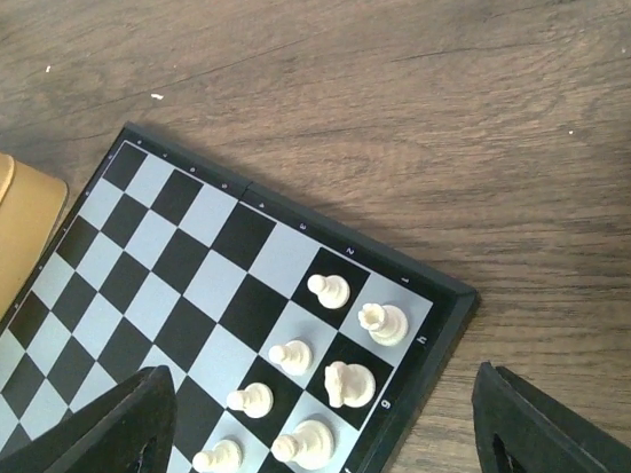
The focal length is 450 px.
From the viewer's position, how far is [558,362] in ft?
0.600

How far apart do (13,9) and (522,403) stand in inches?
27.17

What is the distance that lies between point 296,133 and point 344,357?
14.6cm

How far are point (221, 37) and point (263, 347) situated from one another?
0.250 m

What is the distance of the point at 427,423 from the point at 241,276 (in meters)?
0.119

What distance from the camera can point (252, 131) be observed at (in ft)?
0.983

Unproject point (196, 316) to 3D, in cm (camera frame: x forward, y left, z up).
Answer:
(24.9, 6.6, -4.5)

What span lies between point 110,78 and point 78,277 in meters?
0.195

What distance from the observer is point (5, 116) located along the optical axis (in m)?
0.459

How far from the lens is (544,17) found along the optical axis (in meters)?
0.235

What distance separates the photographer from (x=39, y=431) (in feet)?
0.891

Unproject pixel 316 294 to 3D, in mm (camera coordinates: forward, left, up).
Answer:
(221, -1, -29)

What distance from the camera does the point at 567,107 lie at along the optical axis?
21.5 cm

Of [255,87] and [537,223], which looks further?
[255,87]

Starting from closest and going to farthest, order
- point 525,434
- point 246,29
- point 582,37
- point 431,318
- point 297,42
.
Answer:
point 525,434 → point 431,318 → point 582,37 → point 297,42 → point 246,29

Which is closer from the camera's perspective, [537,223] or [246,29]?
[537,223]

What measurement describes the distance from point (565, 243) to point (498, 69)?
0.335 feet

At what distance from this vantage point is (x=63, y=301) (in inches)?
11.84

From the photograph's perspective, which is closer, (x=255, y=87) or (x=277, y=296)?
(x=277, y=296)

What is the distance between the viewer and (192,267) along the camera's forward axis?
0.262m

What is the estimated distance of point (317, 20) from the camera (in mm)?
308

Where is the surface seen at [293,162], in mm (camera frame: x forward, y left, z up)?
(276, 13, 46)

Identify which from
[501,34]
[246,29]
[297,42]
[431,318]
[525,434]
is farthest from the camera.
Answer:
[246,29]
